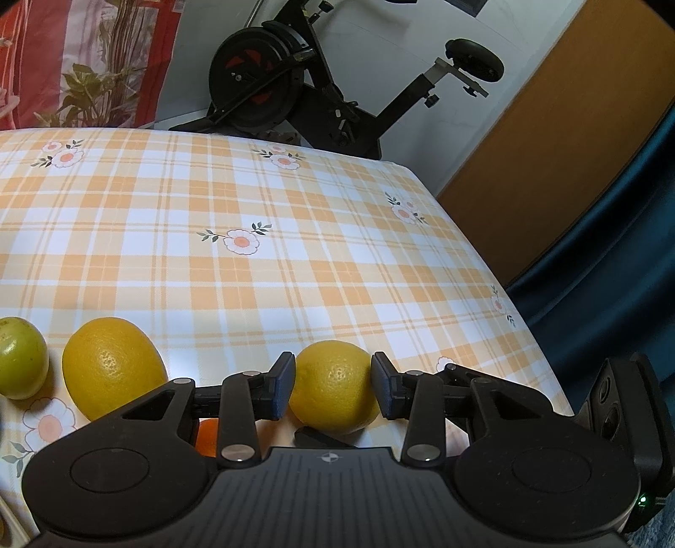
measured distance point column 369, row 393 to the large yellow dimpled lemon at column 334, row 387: 2.0 cm
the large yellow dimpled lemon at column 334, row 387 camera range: 15.1 cm
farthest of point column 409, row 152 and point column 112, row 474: point column 409, row 152
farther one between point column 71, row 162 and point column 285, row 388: point column 71, row 162
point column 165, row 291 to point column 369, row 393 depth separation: 4.7 cm
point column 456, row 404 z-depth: 9.3 cm
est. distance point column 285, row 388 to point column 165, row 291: 13.3 cm
